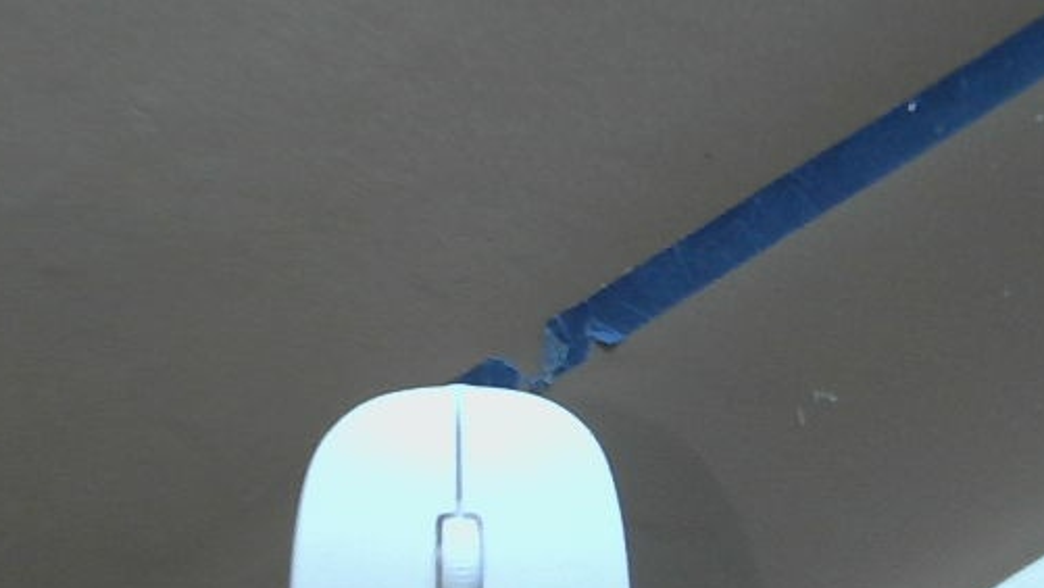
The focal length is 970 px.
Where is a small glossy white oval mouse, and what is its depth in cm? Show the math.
Pixel: (461, 584)
Edge pixels: (294, 550), (626, 550)
Size in pixels = 626 - 294 = 332 px
Real size ~ 5.5 cm
Distance from the camera = focal length * real size / size in pixels = 970 * 5.5 / 332 = 16.1 cm
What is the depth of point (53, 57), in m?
0.187
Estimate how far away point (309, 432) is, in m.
0.184
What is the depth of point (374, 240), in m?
0.184
